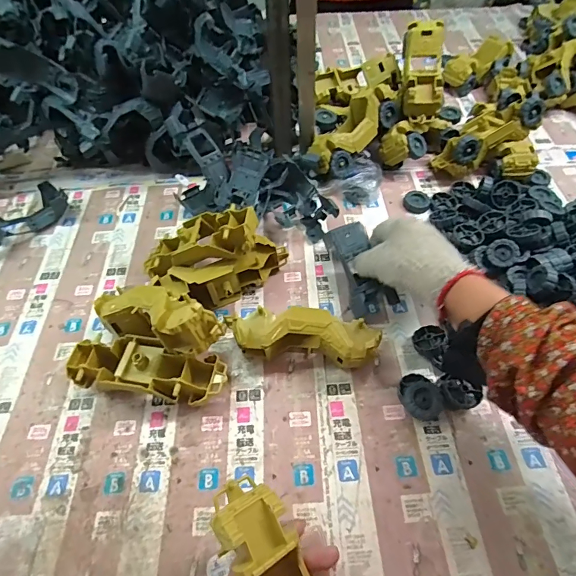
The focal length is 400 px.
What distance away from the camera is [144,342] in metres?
0.450

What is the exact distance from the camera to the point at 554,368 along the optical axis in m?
0.293

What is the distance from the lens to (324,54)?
0.872 meters

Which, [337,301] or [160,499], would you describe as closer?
[160,499]

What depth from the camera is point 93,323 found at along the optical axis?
1.694ft

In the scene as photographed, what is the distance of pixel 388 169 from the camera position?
67.1 centimetres

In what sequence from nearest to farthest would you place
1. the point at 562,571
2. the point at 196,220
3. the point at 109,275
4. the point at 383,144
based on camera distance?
the point at 562,571 < the point at 196,220 < the point at 109,275 < the point at 383,144

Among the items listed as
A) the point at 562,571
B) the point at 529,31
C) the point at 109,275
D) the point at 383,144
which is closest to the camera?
the point at 562,571

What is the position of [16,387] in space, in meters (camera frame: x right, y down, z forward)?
(-0.322, 0.118, 0.473)

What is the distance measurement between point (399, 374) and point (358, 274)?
128 millimetres

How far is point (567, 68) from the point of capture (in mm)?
701

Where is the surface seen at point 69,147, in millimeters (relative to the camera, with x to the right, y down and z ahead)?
(-360, -231, 659)

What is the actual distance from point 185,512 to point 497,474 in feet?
1.023

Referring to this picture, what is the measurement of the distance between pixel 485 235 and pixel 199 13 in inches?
20.59

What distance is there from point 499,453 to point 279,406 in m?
0.232

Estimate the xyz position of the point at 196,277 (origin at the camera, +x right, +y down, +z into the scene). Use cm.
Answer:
(-10.9, -1.2, 47.8)

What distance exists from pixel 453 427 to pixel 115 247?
507mm

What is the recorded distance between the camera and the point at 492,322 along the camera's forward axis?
34.1 cm

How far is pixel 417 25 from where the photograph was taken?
62.0 cm

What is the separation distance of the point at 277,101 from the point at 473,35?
1.993 feet

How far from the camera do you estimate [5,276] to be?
57.5cm

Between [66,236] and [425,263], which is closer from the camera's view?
[425,263]

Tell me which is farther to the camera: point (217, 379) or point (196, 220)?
point (196, 220)
